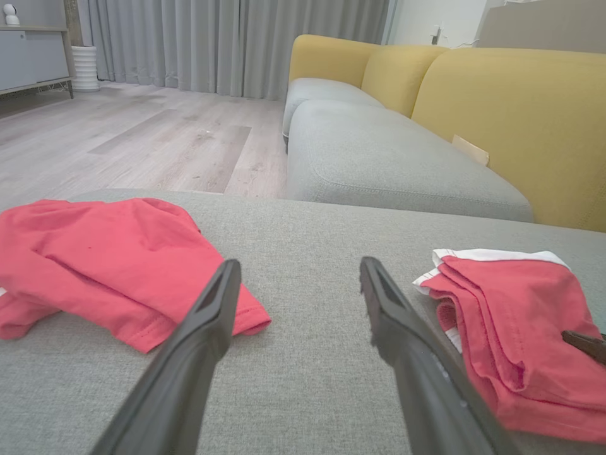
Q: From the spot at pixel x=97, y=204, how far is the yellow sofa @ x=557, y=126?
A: Estimated: 967 millimetres.
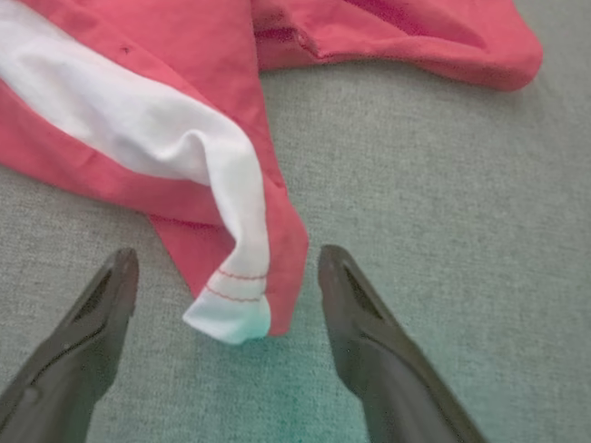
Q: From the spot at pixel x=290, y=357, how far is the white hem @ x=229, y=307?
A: Estimated: 38 millimetres.
